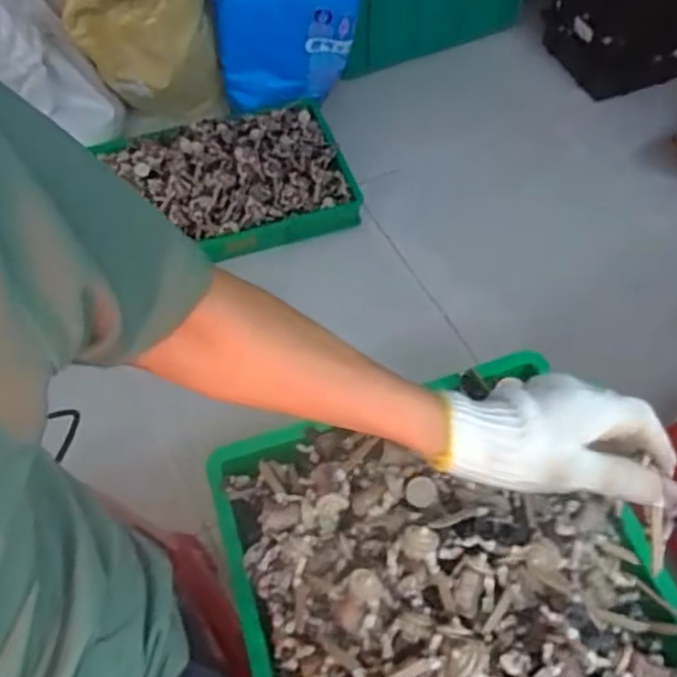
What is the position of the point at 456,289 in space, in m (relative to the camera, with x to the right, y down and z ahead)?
(0.258, -0.106, 1.475)

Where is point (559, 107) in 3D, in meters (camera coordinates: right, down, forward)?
(0.541, -0.563, 1.654)

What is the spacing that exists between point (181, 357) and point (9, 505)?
0.490ft

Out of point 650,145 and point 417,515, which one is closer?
point 417,515

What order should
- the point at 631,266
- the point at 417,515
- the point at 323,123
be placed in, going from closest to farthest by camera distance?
the point at 417,515 < the point at 631,266 < the point at 323,123

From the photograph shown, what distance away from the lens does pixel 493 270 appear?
4.861 ft

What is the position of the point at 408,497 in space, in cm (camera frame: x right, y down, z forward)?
(6.3, 14.1, 60.1)

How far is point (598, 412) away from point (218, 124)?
122.4 cm

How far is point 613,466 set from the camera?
454mm

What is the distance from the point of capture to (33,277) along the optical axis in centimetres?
27.9

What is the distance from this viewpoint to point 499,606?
1.726 ft

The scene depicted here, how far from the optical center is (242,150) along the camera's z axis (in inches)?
55.62

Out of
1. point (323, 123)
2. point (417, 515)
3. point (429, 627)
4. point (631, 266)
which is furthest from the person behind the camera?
point (323, 123)

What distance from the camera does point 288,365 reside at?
1.479 ft

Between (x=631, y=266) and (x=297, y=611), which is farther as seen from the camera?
(x=631, y=266)

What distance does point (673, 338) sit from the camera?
4.263ft

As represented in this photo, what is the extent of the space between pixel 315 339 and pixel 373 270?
1058 millimetres

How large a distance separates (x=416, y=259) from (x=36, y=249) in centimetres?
127.6

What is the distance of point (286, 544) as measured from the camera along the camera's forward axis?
1.887ft

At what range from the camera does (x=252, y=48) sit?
149.4 cm

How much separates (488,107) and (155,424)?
1073 millimetres

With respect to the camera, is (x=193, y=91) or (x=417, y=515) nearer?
(x=417, y=515)

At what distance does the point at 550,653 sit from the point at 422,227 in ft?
3.728
